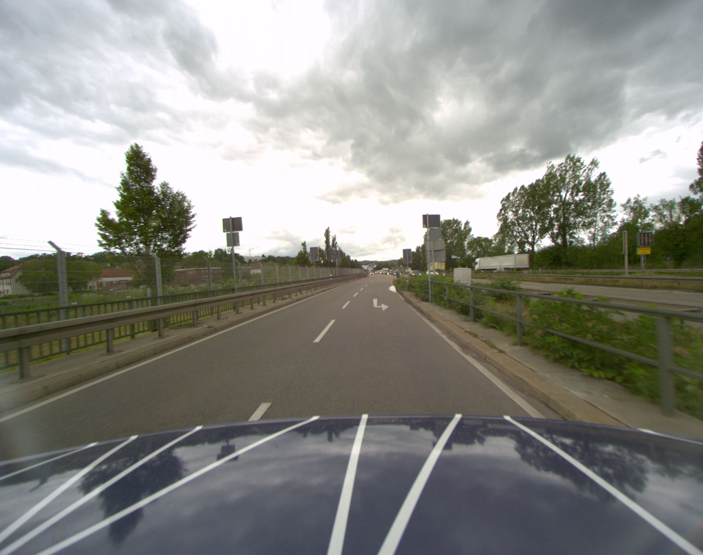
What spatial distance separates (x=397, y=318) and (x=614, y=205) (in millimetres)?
58519

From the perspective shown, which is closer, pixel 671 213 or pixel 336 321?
pixel 336 321

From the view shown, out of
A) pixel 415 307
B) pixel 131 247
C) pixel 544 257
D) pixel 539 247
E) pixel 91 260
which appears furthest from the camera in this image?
pixel 539 247

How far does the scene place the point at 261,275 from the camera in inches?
620

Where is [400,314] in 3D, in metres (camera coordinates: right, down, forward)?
(2.06, 1.53, 11.31)

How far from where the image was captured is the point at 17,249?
5.34m

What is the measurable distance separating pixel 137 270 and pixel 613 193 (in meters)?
66.4

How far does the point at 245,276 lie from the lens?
1387 centimetres

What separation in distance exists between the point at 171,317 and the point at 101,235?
3.50m

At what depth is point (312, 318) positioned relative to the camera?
35.5 feet

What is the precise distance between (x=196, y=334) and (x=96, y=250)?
3.87m

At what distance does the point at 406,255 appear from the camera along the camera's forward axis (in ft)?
83.1

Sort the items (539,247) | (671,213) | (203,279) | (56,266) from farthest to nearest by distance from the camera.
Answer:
(539,247), (671,213), (203,279), (56,266)

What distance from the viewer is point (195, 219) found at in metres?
9.56

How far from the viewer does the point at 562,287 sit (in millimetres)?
20590

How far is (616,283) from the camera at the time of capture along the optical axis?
18258mm

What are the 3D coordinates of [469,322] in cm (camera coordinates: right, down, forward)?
(332, 126, 756)

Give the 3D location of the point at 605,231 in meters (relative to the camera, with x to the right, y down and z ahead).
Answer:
(45.04, -8.09, 46.58)

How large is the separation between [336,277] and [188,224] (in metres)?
28.5

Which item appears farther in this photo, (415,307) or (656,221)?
(656,221)

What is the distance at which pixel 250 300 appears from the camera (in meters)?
11.9

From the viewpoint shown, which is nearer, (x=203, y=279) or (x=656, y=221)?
(x=203, y=279)

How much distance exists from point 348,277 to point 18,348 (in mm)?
39945
